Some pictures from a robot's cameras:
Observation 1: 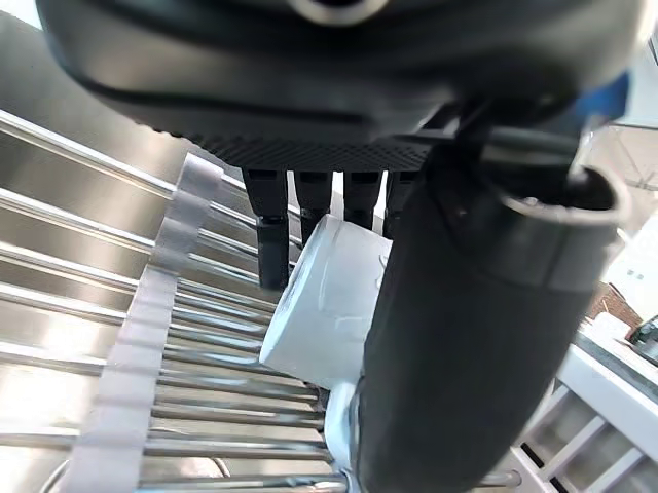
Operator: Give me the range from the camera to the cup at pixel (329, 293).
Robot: 10.5 cm.
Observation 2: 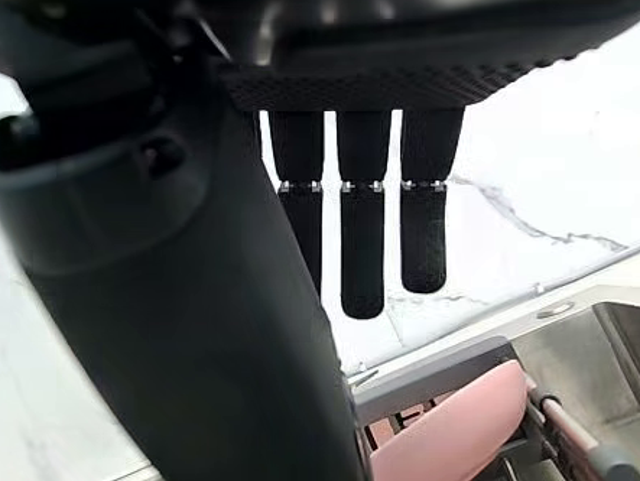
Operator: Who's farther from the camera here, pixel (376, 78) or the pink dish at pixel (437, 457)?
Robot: The pink dish at pixel (437, 457).
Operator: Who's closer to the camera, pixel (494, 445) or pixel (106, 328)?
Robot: Pixel (106, 328).
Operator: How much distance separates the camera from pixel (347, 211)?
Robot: 14.1 cm.
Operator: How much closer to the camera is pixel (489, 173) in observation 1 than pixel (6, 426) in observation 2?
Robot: 57.1 cm.
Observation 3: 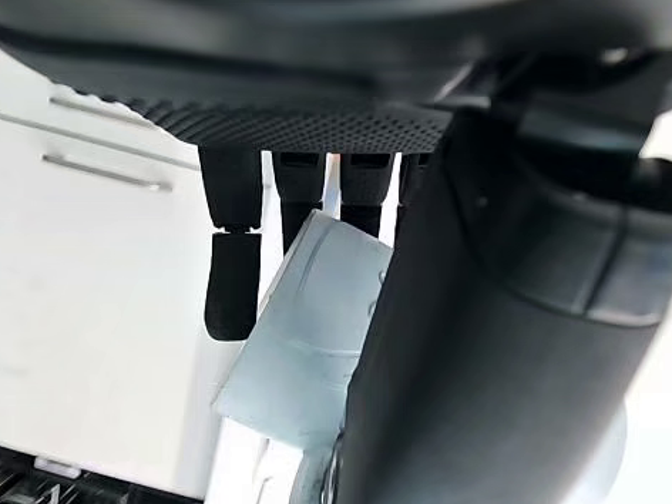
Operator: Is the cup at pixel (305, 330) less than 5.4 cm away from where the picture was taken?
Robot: No.
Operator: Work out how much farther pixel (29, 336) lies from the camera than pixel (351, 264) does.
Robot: 41.4 cm.
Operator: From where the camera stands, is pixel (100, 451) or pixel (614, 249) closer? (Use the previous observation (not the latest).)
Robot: Pixel (614, 249).
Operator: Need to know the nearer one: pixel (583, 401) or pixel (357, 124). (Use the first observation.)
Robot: Pixel (357, 124).
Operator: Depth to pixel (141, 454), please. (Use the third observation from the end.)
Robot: 8.5 cm.
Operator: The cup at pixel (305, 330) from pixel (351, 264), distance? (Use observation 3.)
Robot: 2.2 cm.
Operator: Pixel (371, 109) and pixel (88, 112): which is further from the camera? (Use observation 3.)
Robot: Pixel (88, 112).
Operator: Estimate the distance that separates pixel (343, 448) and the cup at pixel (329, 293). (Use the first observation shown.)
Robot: 4.7 cm.
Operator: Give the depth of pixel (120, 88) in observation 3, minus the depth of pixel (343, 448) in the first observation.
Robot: -3.2 cm.
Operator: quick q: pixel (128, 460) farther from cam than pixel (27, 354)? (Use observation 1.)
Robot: No.
